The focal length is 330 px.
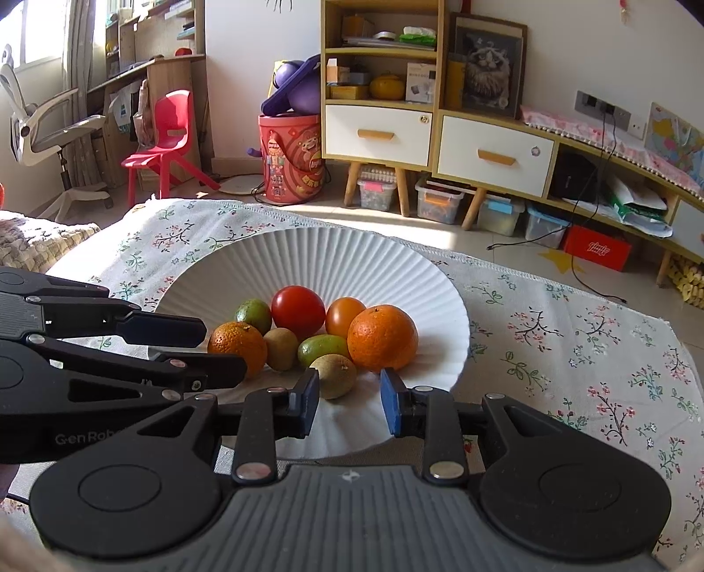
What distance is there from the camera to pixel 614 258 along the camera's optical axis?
0.911 metres

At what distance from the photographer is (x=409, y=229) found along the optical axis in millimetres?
1080

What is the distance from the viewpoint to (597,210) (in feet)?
2.735

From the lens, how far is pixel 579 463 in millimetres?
49

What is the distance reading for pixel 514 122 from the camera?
84.3 centimetres

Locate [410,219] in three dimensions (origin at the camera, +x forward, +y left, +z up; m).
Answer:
(1.142, -0.219, 0.287)

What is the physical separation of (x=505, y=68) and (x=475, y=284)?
1.074m

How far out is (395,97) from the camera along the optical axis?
0.985 meters

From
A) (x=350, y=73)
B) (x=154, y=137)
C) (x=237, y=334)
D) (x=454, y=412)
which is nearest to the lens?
(x=454, y=412)

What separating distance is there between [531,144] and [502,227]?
0.333 m

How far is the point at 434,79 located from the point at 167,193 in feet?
3.536

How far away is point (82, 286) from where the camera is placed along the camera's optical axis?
13.5 cm

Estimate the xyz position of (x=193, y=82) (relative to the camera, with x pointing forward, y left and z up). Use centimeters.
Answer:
(131.3, 82.4, 114.9)

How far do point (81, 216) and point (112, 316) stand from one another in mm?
1803

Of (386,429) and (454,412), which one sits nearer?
(454,412)

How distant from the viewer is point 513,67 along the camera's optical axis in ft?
2.764

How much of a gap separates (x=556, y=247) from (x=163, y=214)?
1.186m

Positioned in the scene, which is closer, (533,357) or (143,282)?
(533,357)

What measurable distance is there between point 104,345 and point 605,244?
134.2 centimetres

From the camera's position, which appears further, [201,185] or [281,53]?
[201,185]

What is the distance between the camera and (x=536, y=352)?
0.235 meters

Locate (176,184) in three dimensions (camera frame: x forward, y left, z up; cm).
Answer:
(143.1, 88.0, 58.6)

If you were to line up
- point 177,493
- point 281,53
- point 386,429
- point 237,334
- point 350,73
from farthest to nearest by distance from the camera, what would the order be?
point 281,53, point 350,73, point 237,334, point 386,429, point 177,493
